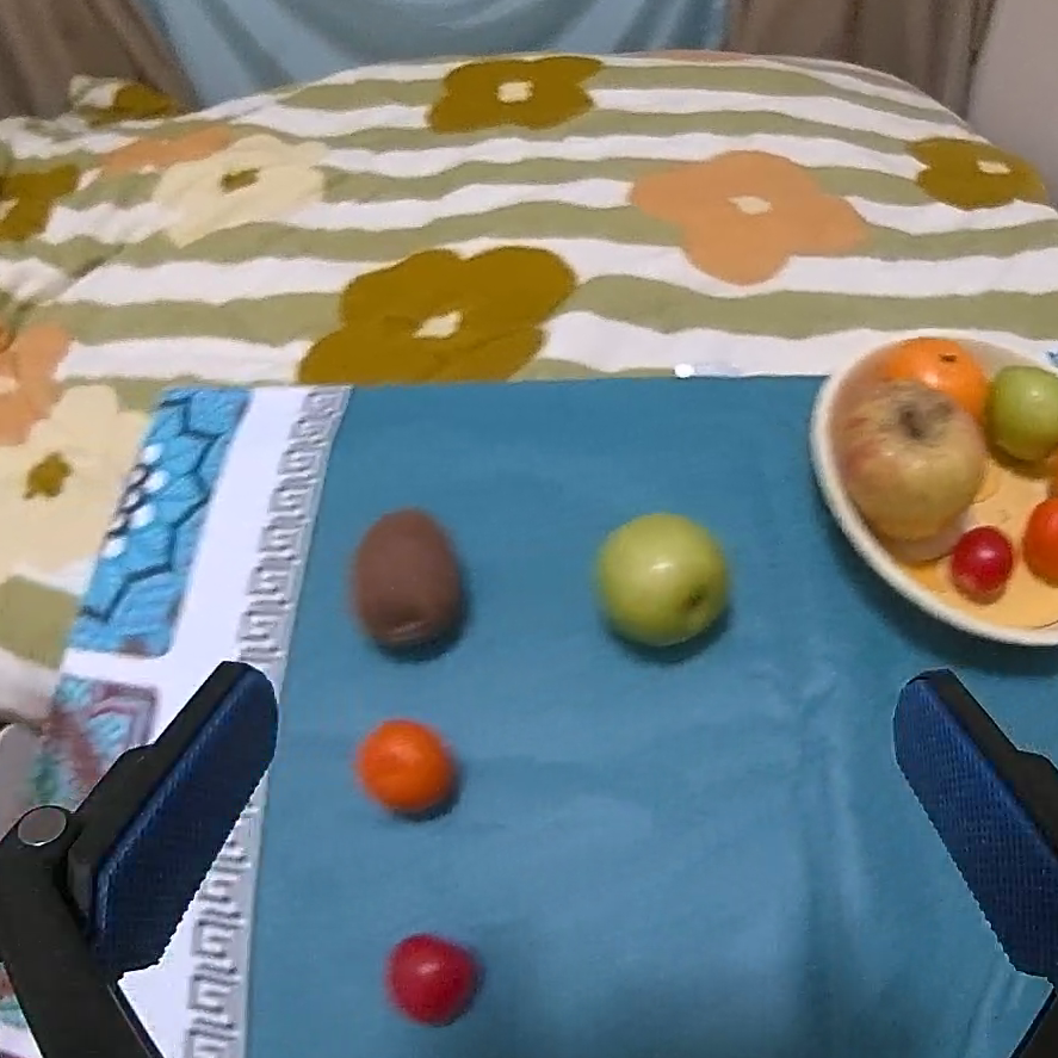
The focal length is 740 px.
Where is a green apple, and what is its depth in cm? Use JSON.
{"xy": [663, 579], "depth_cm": 28.2}
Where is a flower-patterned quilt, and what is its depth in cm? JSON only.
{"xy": [476, 257], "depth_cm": 79.1}
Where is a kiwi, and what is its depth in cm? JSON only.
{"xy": [407, 575], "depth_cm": 29.7}
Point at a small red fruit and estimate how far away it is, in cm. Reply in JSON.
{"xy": [431, 978], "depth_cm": 20.2}
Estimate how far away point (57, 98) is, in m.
1.209
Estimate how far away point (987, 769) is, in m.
0.077
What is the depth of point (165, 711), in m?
0.286
